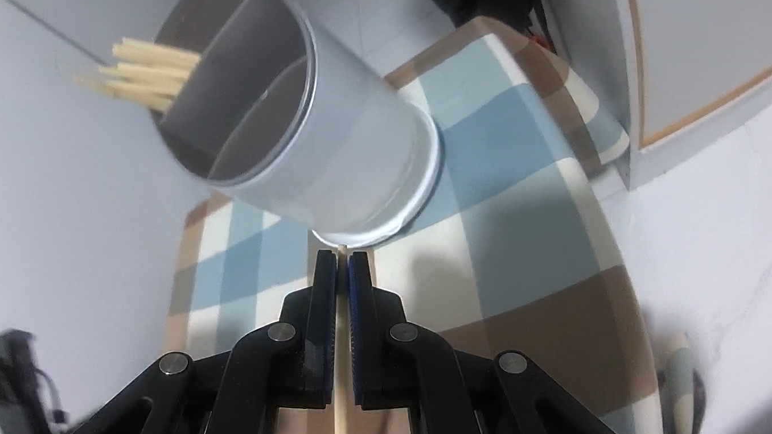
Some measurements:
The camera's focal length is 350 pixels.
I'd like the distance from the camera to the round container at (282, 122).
16.4 cm.

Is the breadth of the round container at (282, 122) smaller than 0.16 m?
Yes.

